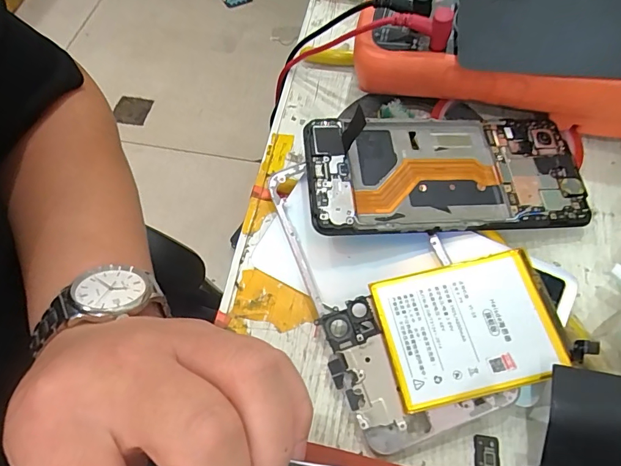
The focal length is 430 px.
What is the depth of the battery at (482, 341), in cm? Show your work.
Edge pixels: (388, 355), (556, 310)
Real size parallel to the image plane: about 8.1 cm
Apparent size = sqrt((556 - 388)^2 + (355 - 310)^2) = 174 px
Distance from the camera = focal length * real size / apparent size = 430 * 8.1 / 174 = 20.0 cm
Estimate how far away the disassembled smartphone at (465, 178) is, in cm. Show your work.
Edge pixels: (306, 171), (574, 164)
Real size parallel to the image plane: about 14.8 cm
Apparent size = sqrt((574 - 306)^2 + (171 - 164)^2) = 268 px
Distance from the camera = focal length * real size / apparent size = 430 * 14.8 / 268 = 23.7 cm
